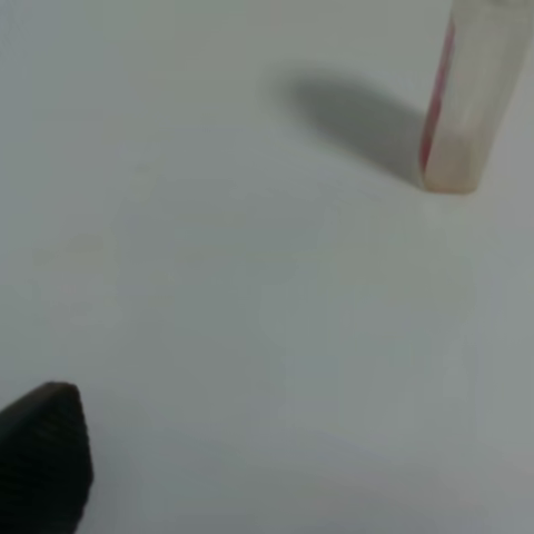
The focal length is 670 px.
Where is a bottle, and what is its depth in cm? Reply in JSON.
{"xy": [488, 36], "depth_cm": 33.6}
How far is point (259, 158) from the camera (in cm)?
45.1
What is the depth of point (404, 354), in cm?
36.4
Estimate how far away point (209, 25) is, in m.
0.539
